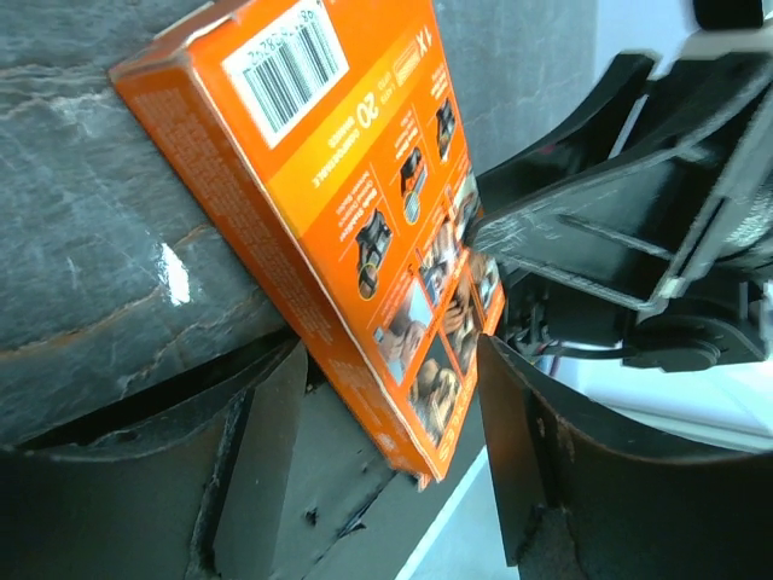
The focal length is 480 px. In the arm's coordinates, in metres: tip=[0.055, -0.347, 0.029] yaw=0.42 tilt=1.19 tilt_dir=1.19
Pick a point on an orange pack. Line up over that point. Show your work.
Orange pack: at (304, 115)
Going straight down, the gripper lands at: (388, 351)
Error right in the image: about -0.039 m
Error up in the image: about 0.065 m
Image right, in the arm's axes = (cos(yaw), sin(yaw)) = (cos(0.42), sin(0.42)) = (0.913, 0.408)
Image up, in the arm's axes = (-sin(yaw), cos(yaw)) = (-0.408, 0.913)
Move = error right * image right + error up * image up = -0.039 * (0.913, 0.408) + 0.065 * (-0.408, 0.913) = (-0.062, 0.043) m
New position = tip + move = (0.055, -0.347) + (-0.062, 0.043) = (-0.007, -0.304) m
Distance to move = sqrt((-0.062)^2 + 0.043^2) = 0.075 m
Lined up before moving (within 0.02 m)? 0.075 >= 0.02, so no
